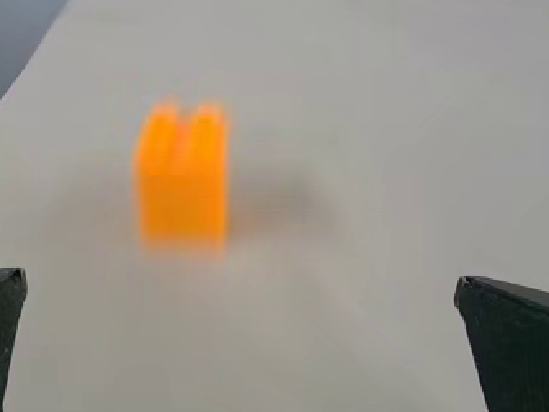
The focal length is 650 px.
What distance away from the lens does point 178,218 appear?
0.242 meters

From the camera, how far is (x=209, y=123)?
25.4 cm

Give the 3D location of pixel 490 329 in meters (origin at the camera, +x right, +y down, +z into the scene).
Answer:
(0.031, 0.018, 0.096)

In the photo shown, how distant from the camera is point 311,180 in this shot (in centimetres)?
27.2

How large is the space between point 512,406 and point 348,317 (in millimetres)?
119

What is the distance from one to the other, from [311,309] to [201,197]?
0.193 ft

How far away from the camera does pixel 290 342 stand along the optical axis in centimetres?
19.9

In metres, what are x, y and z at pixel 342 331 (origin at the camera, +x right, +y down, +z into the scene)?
(0.021, 0.039, 0.202)

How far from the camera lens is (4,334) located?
90 millimetres

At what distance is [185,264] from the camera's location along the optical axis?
23.2 cm

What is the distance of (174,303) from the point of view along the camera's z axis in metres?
0.216

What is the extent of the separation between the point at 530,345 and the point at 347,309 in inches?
5.00

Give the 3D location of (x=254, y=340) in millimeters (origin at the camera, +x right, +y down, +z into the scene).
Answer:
(-7, 42, 200)

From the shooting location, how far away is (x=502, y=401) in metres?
0.091

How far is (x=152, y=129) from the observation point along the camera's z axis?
0.250 meters
